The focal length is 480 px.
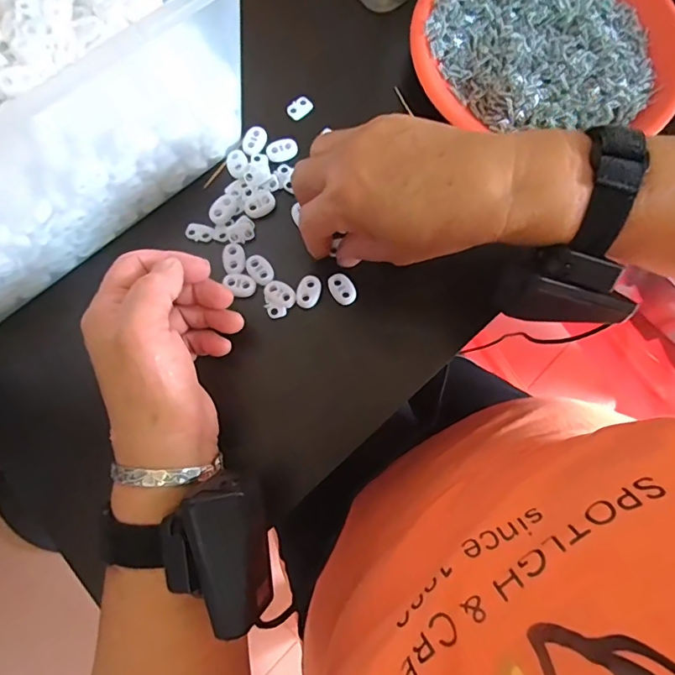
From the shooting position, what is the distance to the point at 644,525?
185 millimetres

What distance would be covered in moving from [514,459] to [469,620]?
124 millimetres

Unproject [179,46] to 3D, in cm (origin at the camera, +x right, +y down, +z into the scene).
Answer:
(-9.4, -17.3, 28.8)

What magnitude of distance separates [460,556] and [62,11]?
1.199 ft

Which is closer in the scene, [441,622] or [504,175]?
[441,622]

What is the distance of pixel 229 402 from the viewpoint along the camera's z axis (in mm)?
321

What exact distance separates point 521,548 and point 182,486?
0.157m

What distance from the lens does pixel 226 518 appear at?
20.9 centimetres

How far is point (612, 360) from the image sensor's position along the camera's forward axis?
2.073 ft

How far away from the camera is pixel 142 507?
22.8 cm

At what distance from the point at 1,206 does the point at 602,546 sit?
33.6 centimetres

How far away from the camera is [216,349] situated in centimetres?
30.2

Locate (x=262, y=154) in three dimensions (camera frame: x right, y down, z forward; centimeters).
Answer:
(-5.5, -13.3, 35.1)

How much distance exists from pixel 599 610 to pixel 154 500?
189 millimetres

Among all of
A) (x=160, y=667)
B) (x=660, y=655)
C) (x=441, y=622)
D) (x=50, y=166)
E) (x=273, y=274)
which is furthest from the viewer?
(x=273, y=274)

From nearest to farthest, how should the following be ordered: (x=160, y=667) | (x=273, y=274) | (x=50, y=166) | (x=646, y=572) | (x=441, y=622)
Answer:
(x=646, y=572) → (x=441, y=622) → (x=160, y=667) → (x=50, y=166) → (x=273, y=274)

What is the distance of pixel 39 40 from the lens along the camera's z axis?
10.70 inches

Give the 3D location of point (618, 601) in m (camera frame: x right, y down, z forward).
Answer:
(0.098, 0.092, 0.168)

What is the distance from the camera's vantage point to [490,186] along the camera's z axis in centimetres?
23.6

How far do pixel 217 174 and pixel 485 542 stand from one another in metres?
0.292

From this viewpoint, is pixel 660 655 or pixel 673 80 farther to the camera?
pixel 673 80

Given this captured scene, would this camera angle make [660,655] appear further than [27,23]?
No

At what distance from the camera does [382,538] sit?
318 mm
